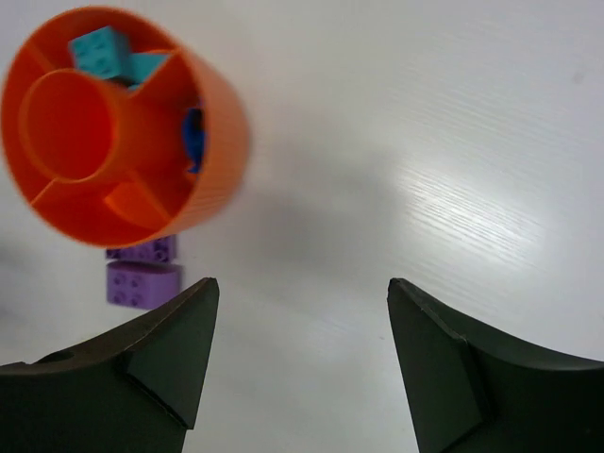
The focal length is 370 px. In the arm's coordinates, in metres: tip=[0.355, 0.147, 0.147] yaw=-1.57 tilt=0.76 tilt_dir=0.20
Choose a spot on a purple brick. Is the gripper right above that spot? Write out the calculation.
Purple brick: pixel (139, 285)
Spot straight below the gripper: (341, 235)
Offset right in the picture ≈ -0.161 m
Offset up in the picture ≈ -0.039 m
Picture right, in the arm's axes = (cos(yaw), sin(yaw)) = (cos(-1.57), sin(-1.57)) = (0.001, -1.000)
Picture up, in the arm's axes = (-sin(yaw), cos(yaw)) = (1.000, 0.001)
Move = offset right × picture right + offset up × picture up = -0.161 × (0.001, -1.000) + (-0.039) × (1.000, 0.001) = (-0.039, 0.161) m
New position = tip + move = (0.355, 0.147) + (-0.039, 0.161) = (0.316, 0.308) m
Distance to move = √((-0.039)² + 0.161²) = 0.166 m
Lined up (within 0.02 m)? 0.166 ≥ 0.02, so no
